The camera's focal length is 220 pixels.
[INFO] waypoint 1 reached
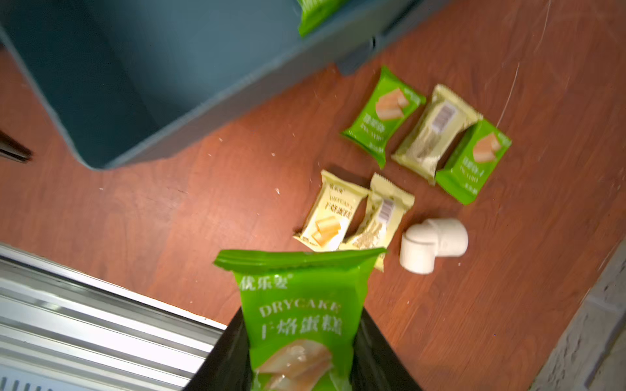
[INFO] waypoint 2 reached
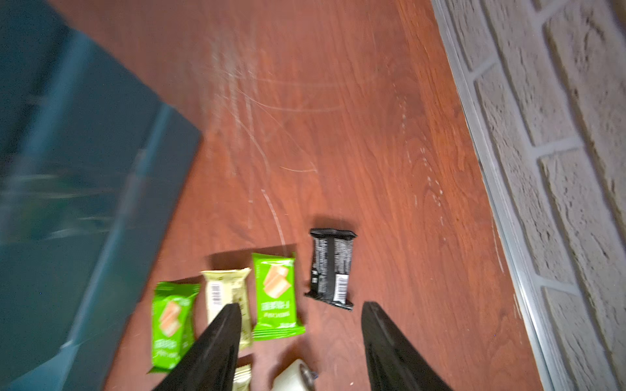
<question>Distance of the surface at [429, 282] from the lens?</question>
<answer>24.8 centimetres</answer>
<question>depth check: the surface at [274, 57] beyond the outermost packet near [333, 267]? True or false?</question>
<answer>true</answer>
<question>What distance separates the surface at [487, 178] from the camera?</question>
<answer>26.9 centimetres</answer>
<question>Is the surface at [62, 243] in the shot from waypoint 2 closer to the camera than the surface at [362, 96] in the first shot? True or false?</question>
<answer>true</answer>
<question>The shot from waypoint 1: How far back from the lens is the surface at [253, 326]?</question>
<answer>6.9 centimetres</answer>
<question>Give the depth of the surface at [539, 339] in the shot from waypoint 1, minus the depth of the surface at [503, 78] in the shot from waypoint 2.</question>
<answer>4.8 centimetres</answer>
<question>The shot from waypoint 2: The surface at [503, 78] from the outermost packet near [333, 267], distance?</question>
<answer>29.4 centimetres</answer>
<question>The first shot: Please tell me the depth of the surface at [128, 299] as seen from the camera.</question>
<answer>23.7 centimetres</answer>
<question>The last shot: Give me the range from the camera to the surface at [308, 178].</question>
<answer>26.1 centimetres</answer>
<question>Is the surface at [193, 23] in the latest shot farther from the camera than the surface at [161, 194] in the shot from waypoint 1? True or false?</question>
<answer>true</answer>
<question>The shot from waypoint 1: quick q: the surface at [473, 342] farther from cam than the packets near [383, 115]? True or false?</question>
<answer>true</answer>
